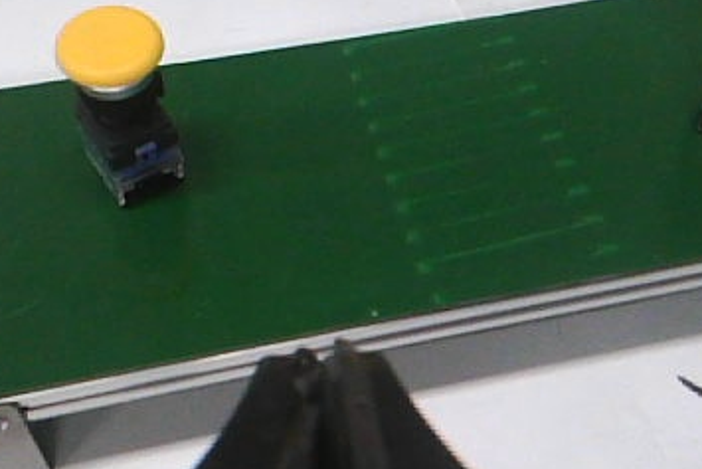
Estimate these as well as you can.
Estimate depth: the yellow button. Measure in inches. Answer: Somewhere near 13.2 inches.
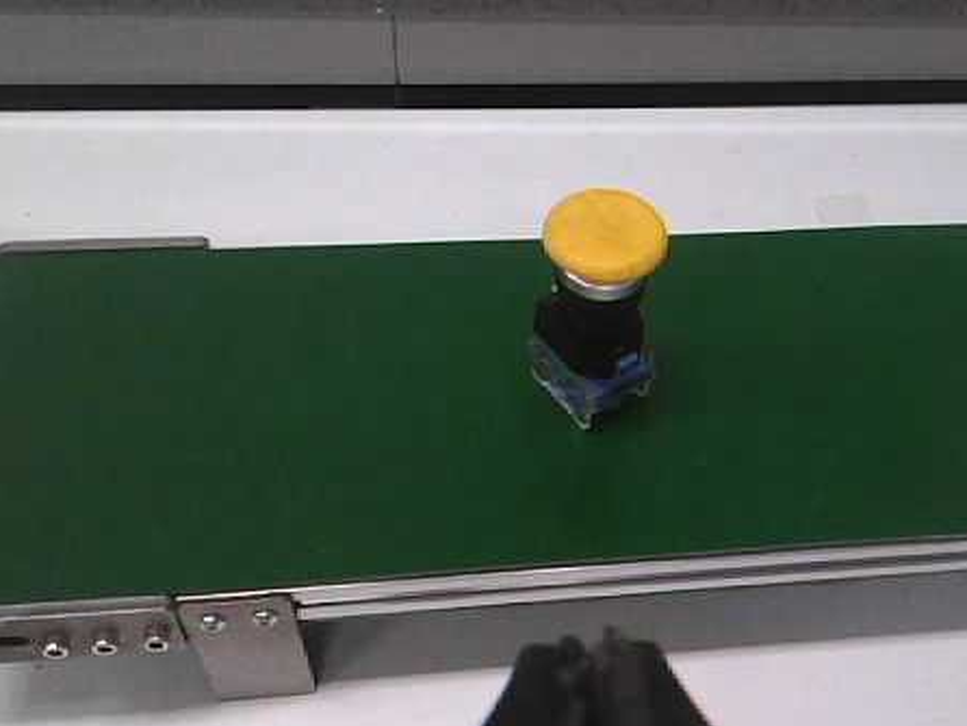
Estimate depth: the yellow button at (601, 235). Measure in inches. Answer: Somewhere near 12.1 inches.
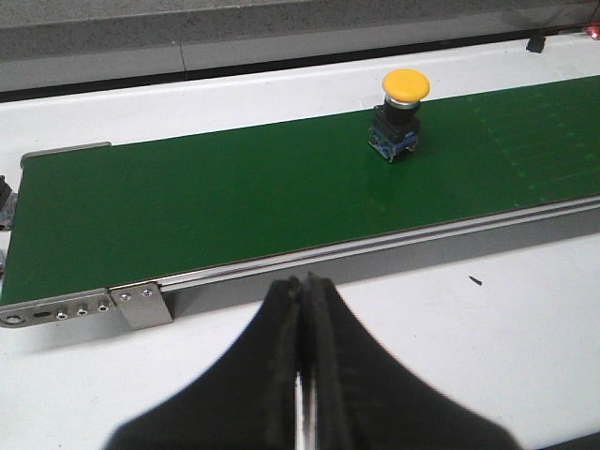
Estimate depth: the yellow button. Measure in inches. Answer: Somewhere near 14.3 inches.
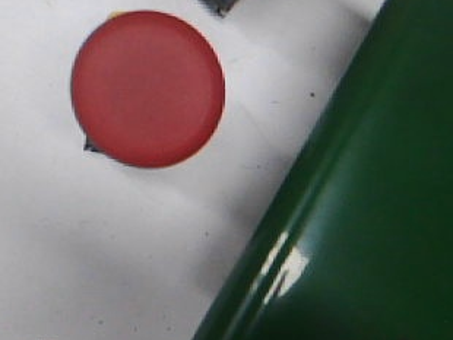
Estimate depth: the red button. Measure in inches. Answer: Somewhere near 7.0 inches.
